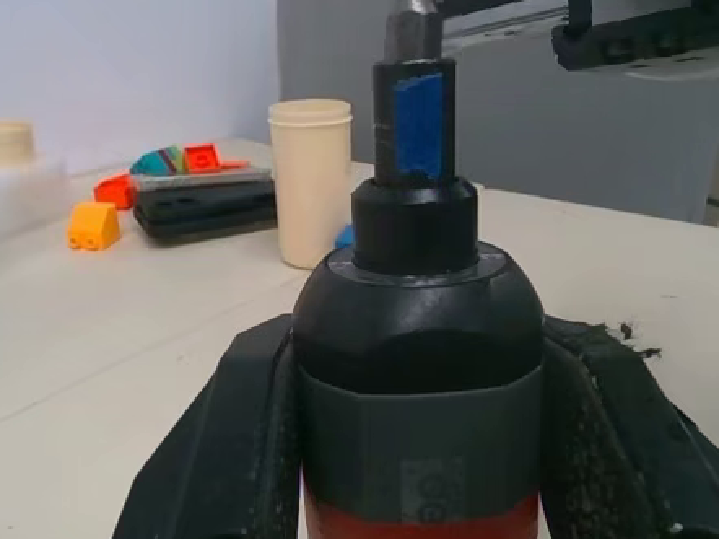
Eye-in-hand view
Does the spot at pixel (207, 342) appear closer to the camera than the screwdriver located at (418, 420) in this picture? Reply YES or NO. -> NO
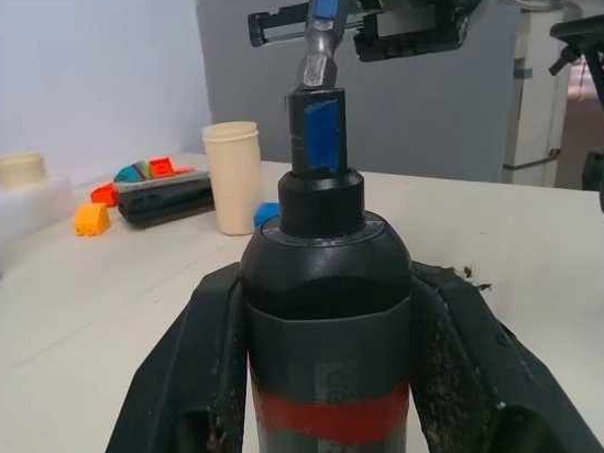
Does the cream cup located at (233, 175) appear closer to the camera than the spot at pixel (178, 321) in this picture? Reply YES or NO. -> NO
